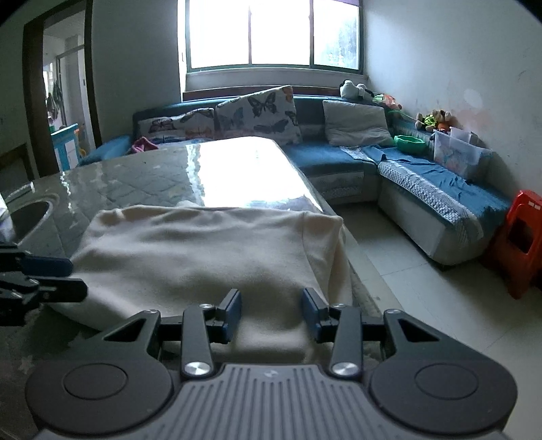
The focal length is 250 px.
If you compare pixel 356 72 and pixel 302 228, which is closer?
pixel 302 228

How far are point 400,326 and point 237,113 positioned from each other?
1948 millimetres

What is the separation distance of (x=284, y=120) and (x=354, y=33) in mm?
1887

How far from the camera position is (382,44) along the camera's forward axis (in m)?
2.00

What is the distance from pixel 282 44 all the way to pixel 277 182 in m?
2.79

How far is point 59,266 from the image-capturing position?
0.16 meters

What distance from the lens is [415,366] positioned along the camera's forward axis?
52mm

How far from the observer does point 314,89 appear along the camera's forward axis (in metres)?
2.27

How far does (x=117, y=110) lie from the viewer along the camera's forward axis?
65.67 inches

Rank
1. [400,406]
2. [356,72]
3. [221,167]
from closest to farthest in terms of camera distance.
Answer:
[400,406], [221,167], [356,72]

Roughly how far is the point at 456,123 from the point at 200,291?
2217mm

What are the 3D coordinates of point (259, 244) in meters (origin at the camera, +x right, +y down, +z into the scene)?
(-0.010, 0.008, 0.208)

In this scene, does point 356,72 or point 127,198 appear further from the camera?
point 356,72

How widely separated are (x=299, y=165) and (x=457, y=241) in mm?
989

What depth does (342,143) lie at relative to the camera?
185.9 centimetres

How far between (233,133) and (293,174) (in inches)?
61.16

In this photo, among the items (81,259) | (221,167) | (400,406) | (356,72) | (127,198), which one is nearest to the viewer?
(400,406)

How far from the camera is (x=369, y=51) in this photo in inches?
88.99

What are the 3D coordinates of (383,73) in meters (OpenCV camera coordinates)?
(1.239, -1.797, 2.181)

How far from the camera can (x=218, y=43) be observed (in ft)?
7.01

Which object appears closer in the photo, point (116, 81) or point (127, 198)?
point (127, 198)

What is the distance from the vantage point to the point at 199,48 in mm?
2125

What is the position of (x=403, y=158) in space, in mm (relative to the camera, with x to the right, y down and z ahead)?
(933, -542, 1561)
